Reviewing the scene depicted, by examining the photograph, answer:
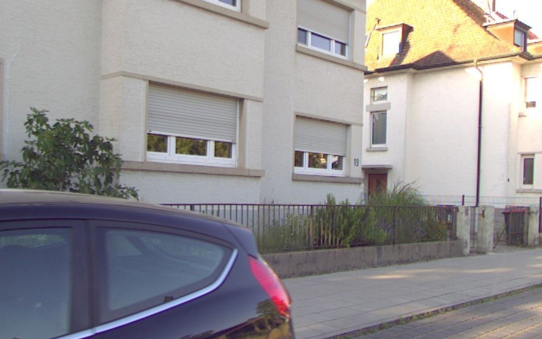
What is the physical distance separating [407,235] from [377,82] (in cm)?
1595

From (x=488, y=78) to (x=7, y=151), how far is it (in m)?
21.0

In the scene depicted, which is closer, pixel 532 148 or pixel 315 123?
pixel 315 123

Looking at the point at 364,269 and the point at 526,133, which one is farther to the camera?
the point at 526,133

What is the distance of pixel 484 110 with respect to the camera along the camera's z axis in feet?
81.5

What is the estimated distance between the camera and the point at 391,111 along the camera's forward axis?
2703 centimetres

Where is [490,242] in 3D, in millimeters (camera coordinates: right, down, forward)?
(6417, 2101, 17627)

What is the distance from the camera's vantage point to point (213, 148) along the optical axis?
1136 centimetres

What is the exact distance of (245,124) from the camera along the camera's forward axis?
11.8 meters

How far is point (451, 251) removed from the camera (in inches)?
531

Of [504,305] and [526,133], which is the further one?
[526,133]

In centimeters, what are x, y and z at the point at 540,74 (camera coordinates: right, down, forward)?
(1085, -368, 2486)

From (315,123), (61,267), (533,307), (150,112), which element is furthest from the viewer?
(315,123)

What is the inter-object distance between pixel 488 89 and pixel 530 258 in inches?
505

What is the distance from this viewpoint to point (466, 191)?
25.3 m

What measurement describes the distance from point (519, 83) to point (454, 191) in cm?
486

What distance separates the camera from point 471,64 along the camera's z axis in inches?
1001

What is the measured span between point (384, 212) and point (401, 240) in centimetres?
119

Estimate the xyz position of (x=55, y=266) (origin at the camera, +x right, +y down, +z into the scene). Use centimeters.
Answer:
(-126, 54, 320)

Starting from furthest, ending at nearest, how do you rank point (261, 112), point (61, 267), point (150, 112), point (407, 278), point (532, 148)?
point (532, 148)
point (261, 112)
point (150, 112)
point (407, 278)
point (61, 267)

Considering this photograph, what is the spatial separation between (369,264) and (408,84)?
55.8 feet

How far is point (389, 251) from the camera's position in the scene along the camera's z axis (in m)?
11.5

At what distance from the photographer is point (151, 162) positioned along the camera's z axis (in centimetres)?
996
